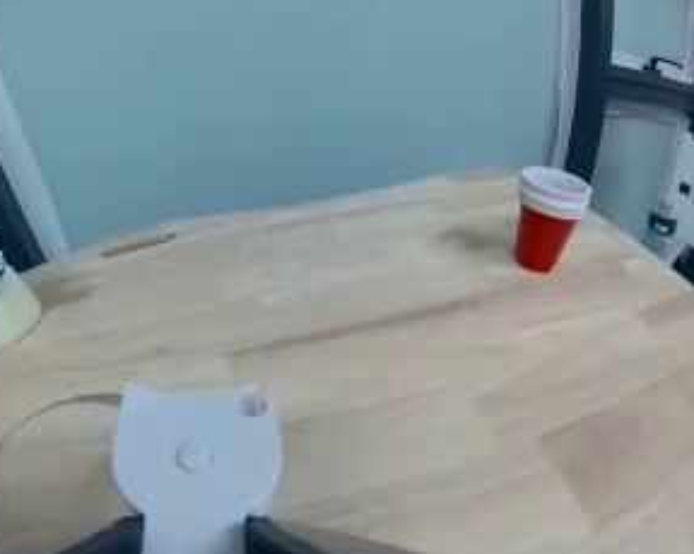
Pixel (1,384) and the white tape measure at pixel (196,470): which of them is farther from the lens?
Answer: Pixel (1,384) lies farther out.
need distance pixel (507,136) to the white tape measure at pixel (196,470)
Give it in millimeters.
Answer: They're about 1285 millimeters apart.
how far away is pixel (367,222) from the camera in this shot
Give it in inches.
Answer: 20.8 inches from the camera.
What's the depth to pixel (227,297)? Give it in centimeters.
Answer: Roughly 38.0 centimeters from the viewpoint.
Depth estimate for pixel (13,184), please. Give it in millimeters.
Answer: Roughly 615 millimeters from the viewpoint.
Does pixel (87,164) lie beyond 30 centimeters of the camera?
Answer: yes
